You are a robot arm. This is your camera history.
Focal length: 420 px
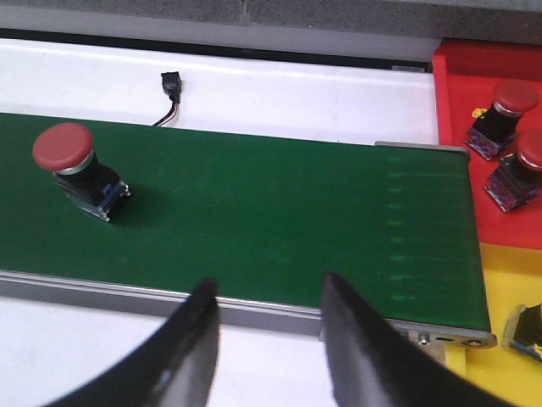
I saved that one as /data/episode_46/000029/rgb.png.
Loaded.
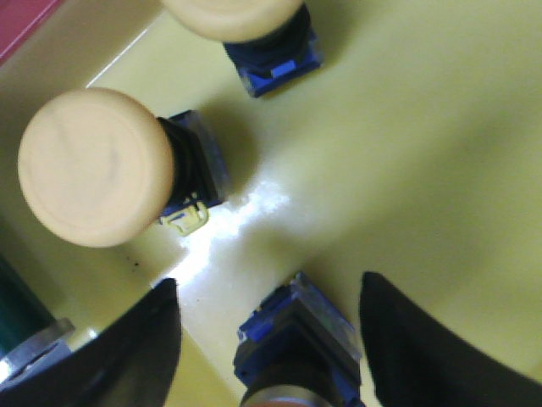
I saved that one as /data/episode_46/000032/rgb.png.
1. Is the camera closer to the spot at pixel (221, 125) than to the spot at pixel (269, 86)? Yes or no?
No.
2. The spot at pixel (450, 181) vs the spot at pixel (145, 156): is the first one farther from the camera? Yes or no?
Yes.
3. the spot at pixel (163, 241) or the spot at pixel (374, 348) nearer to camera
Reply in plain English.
That would be the spot at pixel (374, 348).
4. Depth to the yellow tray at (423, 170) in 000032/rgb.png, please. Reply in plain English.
The depth is 6.4 inches.
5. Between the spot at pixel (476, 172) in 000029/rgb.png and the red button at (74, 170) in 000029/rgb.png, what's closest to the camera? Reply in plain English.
The red button at (74, 170) in 000029/rgb.png, it seems.
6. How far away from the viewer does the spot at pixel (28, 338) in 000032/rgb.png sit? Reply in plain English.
Somewhere near 4.7 inches.
